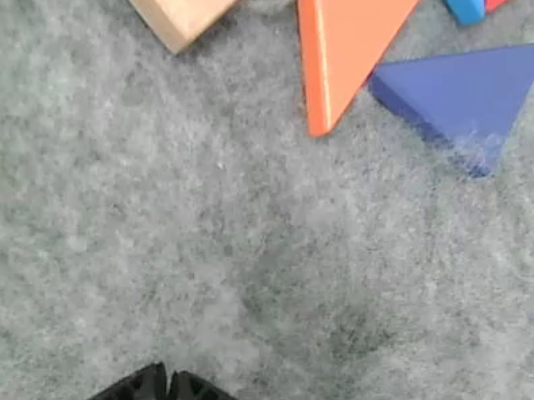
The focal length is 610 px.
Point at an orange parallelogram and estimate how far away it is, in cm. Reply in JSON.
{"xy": [353, 27], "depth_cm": 14.4}
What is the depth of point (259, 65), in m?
0.14
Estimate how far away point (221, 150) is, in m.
0.14
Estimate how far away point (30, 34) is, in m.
0.12
